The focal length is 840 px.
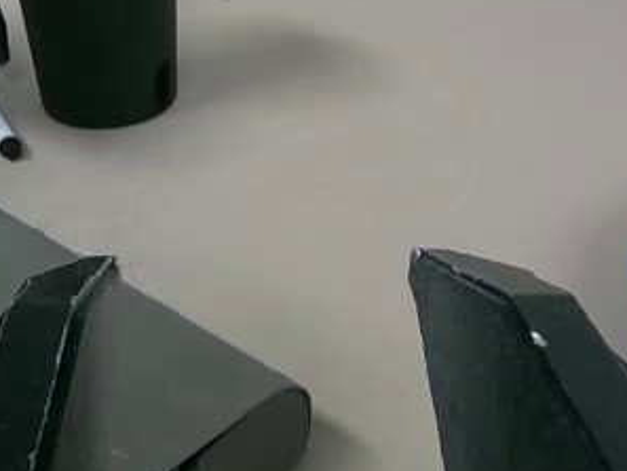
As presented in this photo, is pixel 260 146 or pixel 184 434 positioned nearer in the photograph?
pixel 184 434

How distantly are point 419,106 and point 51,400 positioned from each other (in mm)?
289

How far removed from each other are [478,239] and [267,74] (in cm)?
14.4

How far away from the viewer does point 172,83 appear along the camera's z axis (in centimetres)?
33.4

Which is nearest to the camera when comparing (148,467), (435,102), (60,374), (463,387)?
(60,374)

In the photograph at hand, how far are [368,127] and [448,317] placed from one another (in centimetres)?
23.5

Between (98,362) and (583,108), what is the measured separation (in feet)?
0.96

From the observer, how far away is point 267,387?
166mm

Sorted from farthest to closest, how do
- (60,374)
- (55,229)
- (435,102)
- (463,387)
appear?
(435,102) → (55,229) → (463,387) → (60,374)

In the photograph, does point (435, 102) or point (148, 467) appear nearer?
point (148, 467)

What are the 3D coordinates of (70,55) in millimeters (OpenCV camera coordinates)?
(-90, -67, 302)

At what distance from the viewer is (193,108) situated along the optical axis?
0.34 meters

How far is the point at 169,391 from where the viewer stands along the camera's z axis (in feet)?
0.54

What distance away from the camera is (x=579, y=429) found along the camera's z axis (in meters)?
0.07

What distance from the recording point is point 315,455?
19.0 cm

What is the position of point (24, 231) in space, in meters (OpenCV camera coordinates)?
(-0.078, -0.001, 0.220)

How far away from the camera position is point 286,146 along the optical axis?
0.31m

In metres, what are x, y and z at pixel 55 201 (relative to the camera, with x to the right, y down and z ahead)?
(-0.086, -0.011, 0.274)

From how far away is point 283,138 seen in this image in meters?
0.32

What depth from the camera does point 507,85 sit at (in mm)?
361

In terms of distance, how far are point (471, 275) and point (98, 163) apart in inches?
8.96
